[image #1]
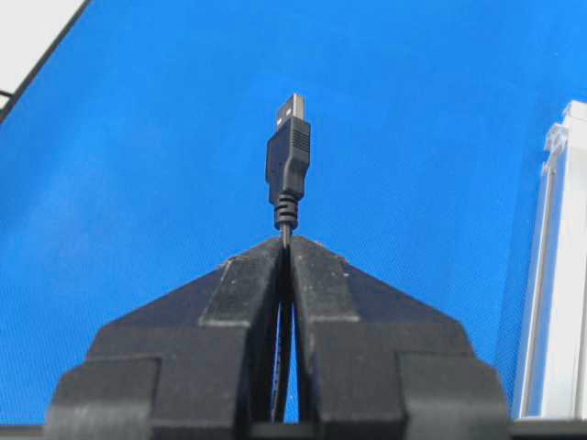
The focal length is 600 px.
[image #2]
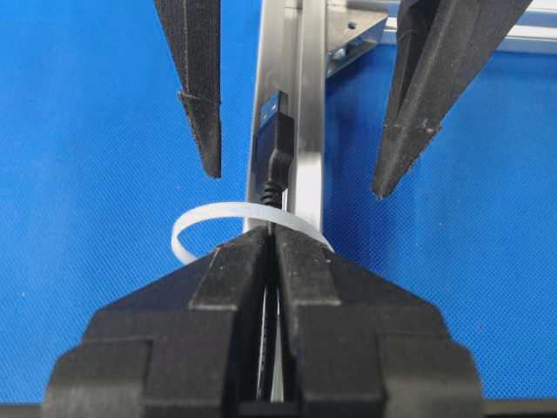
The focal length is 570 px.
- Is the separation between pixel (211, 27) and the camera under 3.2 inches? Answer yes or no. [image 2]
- No
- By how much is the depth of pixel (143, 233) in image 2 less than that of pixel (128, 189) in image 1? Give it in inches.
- 1.6 inches
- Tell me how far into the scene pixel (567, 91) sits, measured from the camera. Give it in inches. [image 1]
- 12.8 inches
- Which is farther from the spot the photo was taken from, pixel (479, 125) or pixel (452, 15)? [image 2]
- Pixel (479, 125)
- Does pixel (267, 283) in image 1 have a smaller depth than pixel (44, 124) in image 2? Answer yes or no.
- Yes
